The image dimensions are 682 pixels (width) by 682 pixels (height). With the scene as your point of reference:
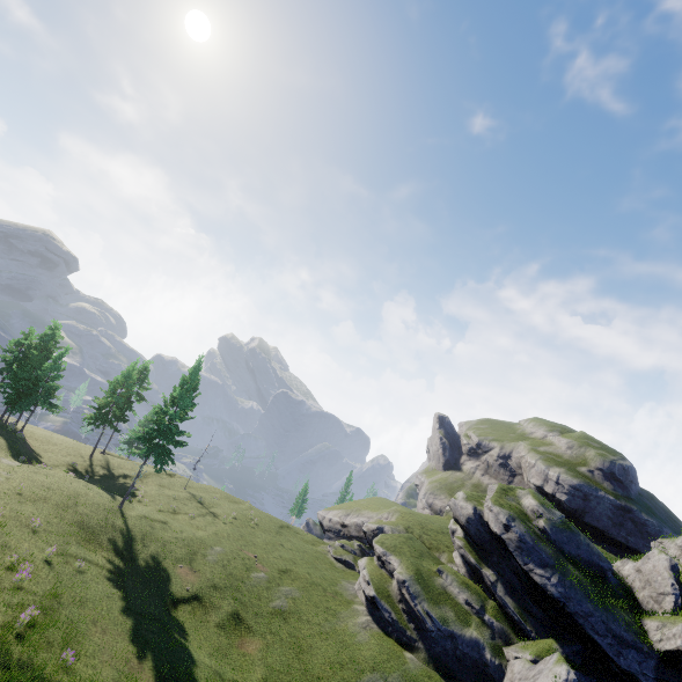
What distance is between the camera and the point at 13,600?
57.5ft

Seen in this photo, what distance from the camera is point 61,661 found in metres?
15.4

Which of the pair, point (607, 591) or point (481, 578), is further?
point (481, 578)

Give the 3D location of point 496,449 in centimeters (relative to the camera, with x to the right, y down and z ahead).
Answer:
(2745, 1957, 6545)

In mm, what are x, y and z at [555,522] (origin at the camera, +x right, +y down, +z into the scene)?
(19076, 16347, 32861)

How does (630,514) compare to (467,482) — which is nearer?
(630,514)

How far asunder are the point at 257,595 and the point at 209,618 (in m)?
5.18

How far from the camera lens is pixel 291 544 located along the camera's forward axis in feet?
140

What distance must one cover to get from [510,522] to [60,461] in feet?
156

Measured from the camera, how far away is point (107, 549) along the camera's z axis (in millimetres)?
27081

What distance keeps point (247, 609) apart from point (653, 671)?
2860 centimetres

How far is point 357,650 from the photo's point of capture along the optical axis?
91.4ft

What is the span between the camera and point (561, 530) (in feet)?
106

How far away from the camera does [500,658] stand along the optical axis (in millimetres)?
27951

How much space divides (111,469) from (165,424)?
20.2 m

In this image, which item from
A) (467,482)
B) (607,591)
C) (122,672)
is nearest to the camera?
(122,672)

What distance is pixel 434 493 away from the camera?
62959 millimetres

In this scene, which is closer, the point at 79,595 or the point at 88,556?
the point at 79,595

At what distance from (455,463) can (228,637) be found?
5447 centimetres

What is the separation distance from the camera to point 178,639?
21.4 m

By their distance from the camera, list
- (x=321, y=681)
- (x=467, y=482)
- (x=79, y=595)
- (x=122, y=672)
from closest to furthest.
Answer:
(x=122, y=672), (x=79, y=595), (x=321, y=681), (x=467, y=482)

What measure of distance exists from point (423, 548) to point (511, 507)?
1061cm

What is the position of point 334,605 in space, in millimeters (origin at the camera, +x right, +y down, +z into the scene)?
(-625, 23911, 32821)
